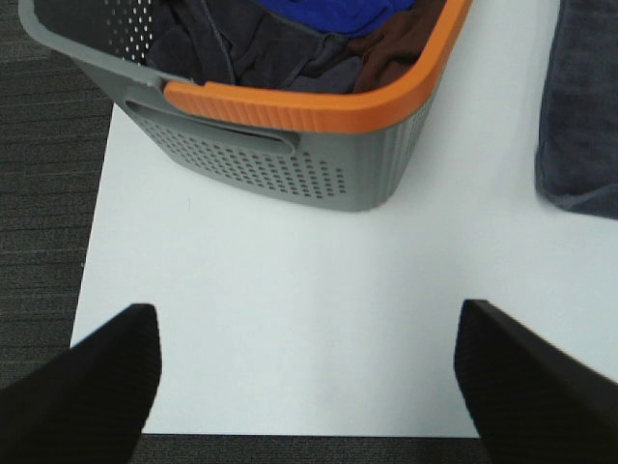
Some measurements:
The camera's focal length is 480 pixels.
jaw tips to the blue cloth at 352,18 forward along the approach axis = 15.1 in
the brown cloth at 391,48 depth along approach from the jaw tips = 11.4 in
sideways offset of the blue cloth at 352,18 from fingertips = Right 1.9 in
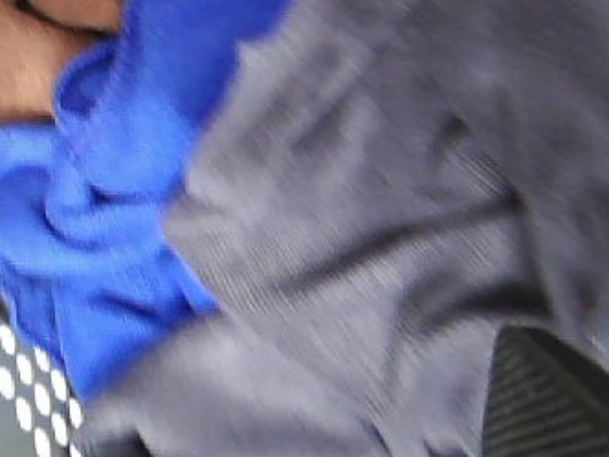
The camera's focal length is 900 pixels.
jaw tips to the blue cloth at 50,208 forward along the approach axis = 5.4 in
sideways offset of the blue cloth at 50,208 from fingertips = Left 1.8 in
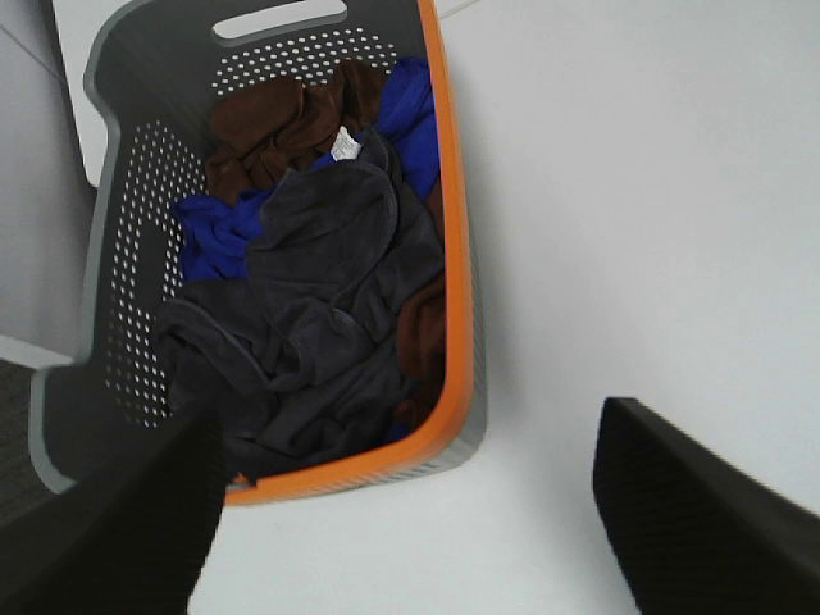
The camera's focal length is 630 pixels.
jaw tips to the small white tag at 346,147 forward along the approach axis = 16.6 in
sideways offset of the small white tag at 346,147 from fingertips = Left 1.7 in
